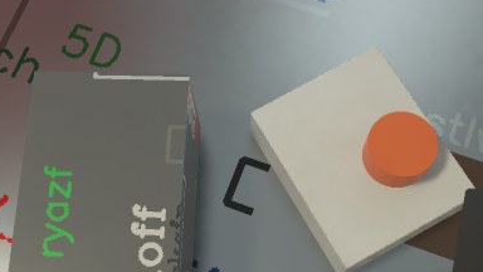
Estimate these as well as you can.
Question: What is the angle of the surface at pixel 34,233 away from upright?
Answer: around 90 degrees

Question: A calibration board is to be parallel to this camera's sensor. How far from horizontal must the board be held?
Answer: around 21 degrees

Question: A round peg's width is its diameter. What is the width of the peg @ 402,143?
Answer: around 2.9 centimeters

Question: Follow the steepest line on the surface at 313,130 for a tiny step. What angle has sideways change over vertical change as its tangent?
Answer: around 90 degrees

